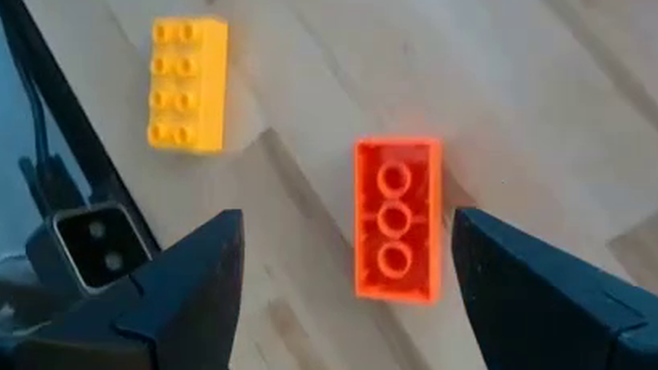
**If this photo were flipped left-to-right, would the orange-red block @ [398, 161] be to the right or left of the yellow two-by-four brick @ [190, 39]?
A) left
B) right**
A) left

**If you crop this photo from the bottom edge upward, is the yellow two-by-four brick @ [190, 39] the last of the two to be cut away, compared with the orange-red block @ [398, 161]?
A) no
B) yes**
B) yes

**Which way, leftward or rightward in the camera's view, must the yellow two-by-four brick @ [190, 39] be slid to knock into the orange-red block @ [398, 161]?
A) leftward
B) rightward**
B) rightward

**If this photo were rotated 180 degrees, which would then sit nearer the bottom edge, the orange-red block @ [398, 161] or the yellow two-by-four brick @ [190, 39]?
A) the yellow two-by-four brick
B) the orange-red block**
A) the yellow two-by-four brick

